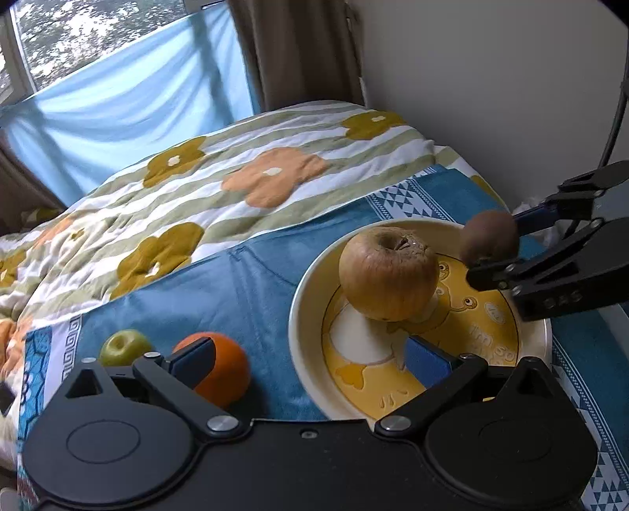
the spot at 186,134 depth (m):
1.266
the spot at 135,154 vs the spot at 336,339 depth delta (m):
0.988
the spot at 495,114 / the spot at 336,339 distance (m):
0.837
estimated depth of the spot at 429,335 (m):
0.210
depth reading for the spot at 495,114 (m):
0.636
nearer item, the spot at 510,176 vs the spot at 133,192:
spot at 510,176
